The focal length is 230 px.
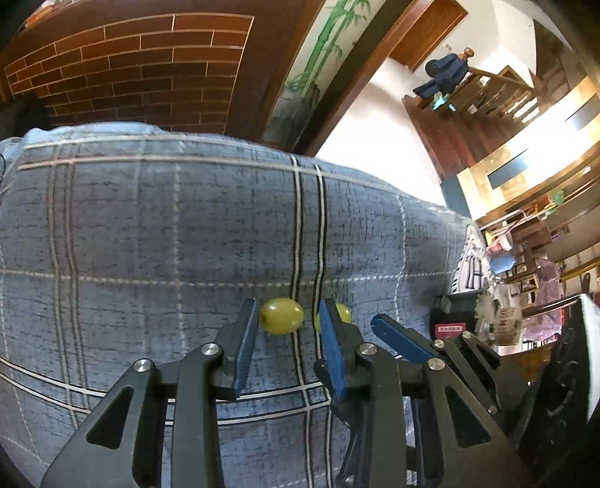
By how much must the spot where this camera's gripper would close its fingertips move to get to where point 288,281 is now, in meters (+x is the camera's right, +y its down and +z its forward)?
(0.000, -0.014, 0.005)

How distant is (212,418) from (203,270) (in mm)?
83

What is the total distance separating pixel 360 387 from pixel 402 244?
0.426ft

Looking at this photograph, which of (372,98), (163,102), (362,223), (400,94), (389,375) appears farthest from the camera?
(400,94)

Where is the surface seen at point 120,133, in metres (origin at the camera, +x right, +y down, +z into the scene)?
(-0.099, -0.067, 0.098)

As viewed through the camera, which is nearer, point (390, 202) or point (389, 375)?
point (389, 375)

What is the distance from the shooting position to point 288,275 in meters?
0.136

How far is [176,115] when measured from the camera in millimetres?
638

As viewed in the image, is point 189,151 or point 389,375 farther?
point 189,151

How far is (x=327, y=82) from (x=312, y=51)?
0.522 ft

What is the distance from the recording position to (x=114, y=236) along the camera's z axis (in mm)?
102

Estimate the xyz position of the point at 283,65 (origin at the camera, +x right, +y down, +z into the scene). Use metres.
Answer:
(-0.016, -0.542, 0.541)

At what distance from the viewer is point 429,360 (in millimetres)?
65

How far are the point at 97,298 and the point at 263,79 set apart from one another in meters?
0.740

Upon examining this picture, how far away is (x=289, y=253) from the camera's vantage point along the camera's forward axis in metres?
0.136

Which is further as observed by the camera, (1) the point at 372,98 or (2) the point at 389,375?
(1) the point at 372,98

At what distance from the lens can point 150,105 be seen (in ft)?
1.833

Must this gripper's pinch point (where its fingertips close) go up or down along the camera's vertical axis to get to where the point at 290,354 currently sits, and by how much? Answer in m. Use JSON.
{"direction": "down", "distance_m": 0.030}

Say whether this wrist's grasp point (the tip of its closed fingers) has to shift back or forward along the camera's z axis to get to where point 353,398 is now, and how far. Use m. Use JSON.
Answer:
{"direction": "back", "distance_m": 0.067}

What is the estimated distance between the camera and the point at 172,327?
0.111 metres

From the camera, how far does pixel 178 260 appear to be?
0.382 ft

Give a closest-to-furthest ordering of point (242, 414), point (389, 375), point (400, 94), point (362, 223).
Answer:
point (389, 375)
point (242, 414)
point (362, 223)
point (400, 94)

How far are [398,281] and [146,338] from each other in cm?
17.8

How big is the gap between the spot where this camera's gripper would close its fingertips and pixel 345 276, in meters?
0.044

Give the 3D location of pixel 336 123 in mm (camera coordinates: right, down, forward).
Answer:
(188, -484, 807)

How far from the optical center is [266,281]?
0.132 meters

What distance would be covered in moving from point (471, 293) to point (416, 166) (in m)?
1.864
